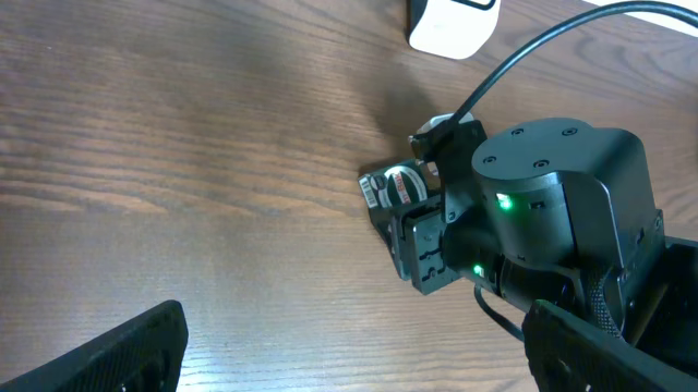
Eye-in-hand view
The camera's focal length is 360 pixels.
The point at <612, 299> is at a depth of 16.2 cm.
In the real scene, the point at <645, 278> and the point at <144, 292> are separated by 33.6 cm, point to point.
Of the point at <144, 292> and the point at <662, 331>, the more distant from the viewpoint is the point at <144, 292>.
Relative to the camera, the point at <378, 333> sits at a depth of 34.8 cm.
The 3D distance between the point at <612, 299> and the point at <662, 331> comes to 2.9 cm.
The point at <414, 221> and the point at <598, 252> are 12.4 cm apart.
In this image, the depth of the point at <645, 278> is roughly 17.5 cm.
